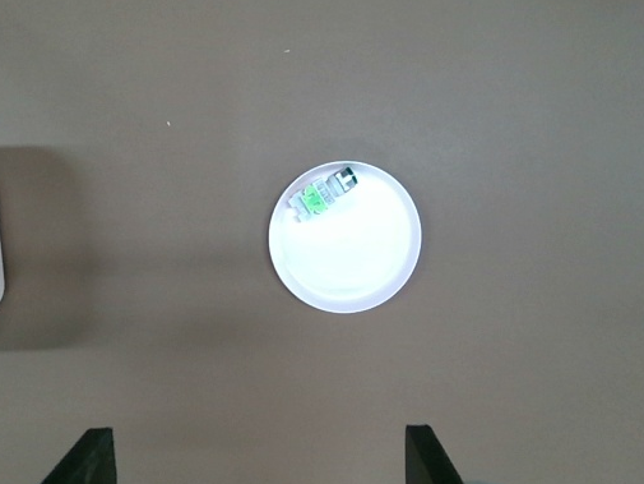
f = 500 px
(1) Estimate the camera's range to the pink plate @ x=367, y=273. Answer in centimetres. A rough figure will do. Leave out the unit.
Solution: 62
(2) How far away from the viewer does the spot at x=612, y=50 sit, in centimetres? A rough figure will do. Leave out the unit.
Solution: 61
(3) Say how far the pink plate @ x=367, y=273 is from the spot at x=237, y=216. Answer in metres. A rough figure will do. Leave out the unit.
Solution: 0.18
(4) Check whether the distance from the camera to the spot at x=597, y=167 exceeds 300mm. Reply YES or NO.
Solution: YES
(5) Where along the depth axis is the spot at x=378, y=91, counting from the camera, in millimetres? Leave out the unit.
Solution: 602
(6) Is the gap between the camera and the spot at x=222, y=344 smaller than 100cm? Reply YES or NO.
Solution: YES
